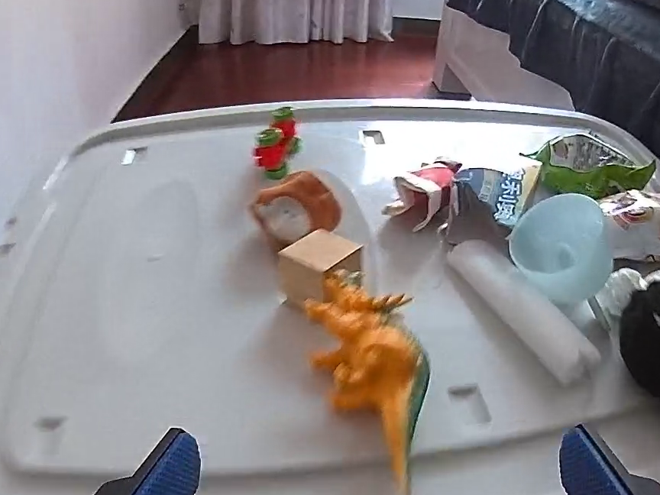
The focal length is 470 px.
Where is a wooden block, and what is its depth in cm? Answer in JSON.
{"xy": [321, 253], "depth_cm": 25.9}
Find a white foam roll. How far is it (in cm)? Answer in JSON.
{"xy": [486, 270], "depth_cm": 28.7}
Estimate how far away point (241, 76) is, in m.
1.462
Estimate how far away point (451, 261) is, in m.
0.306
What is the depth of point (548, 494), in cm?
20.1
